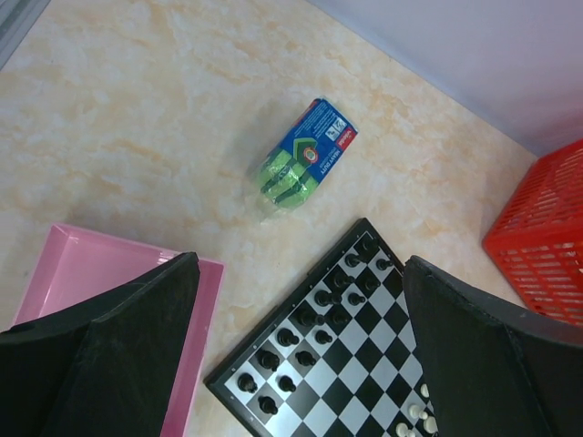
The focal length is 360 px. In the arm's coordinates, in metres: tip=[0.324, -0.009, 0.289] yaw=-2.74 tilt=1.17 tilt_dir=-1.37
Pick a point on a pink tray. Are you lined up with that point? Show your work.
Pink tray: pixel (84, 263)
Going straight down, the gripper lands at: (195, 294)
Offset right in the picture ~ -0.111 m
Offset up in the picture ~ 0.026 m
Picture right, in the arm's axes = (cos(yaw), sin(yaw)) = (cos(-2.74), sin(-2.74)) = (-0.920, -0.391)
Picture up, in the arm's axes = (-sin(yaw), cos(yaw)) = (0.391, -0.920)
Move = offset right * picture right + offset up * picture up = -0.111 * (-0.920, -0.391) + 0.026 * (0.391, -0.920) = (0.112, 0.019) m
New position = tip + move = (0.324, -0.009) + (0.112, 0.019) = (0.436, 0.010) m
Distance to move = sqrt(0.112**2 + 0.019**2) = 0.114 m
Lined up (within 0.02 m)? 0.114 >= 0.02, so no
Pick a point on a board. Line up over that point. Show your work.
Board: pixel (361, 386)
Going straight down, the gripper lands at: (195, 294)
Offset right in the picture ~ 0.201 m
Offset up in the picture ~ -0.106 m
Picture right, in the arm's axes = (cos(yaw), sin(yaw)) = (cos(-2.74), sin(-2.74)) = (-0.920, -0.391)
Picture up, in the arm's axes = (-sin(yaw), cos(yaw)) = (0.391, -0.920)
Move = offset right * picture right + offset up * picture up = 0.201 * (-0.920, -0.391) + (-0.106) * (0.391, -0.920) = (-0.226, 0.019) m
New position = tip + move = (0.324, -0.009) + (-0.226, 0.019) = (0.098, 0.010) m
Distance to move = sqrt((-0.226)**2 + 0.019**2) = 0.227 m
Lined up before moving (within 0.02 m)? 0.227 >= 0.02, so no
